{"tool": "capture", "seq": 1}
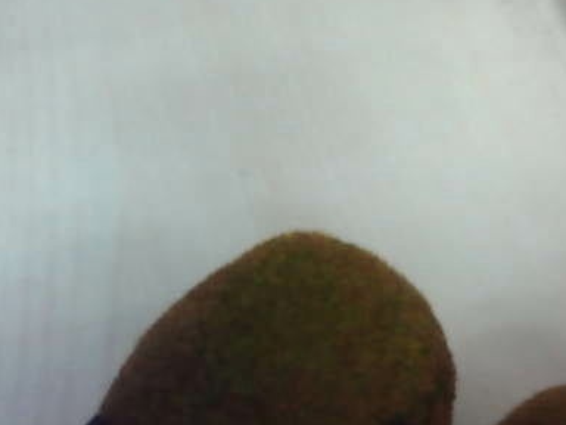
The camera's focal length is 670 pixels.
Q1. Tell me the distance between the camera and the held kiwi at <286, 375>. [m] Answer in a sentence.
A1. That's 0.095m.

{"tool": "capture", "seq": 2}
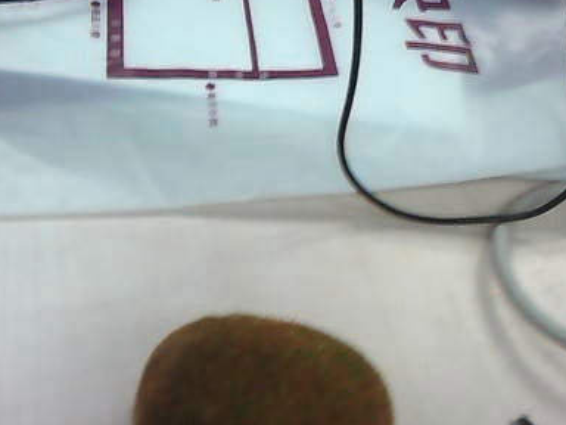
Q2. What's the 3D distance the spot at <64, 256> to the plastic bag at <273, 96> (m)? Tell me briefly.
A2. Around 0.100m.

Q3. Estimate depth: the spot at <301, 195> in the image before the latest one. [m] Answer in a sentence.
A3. It's 0.178m away.

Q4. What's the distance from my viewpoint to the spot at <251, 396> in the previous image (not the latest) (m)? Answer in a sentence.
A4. It's about 0.093m away.

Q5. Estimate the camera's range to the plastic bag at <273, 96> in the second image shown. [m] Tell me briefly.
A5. About 0.270m from the camera.

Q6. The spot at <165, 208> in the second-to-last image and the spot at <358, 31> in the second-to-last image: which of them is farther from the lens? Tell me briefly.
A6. the spot at <358, 31> in the second-to-last image

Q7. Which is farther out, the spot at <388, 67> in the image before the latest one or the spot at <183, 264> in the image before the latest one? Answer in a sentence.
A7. I'd go with the spot at <388, 67> in the image before the latest one.

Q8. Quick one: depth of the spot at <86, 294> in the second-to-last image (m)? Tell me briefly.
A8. 0.160m or so.

